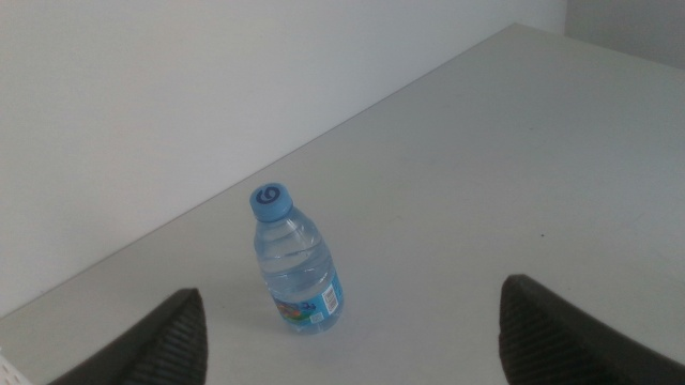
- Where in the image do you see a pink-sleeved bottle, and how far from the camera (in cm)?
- I don't see the pink-sleeved bottle anywhere in the frame.
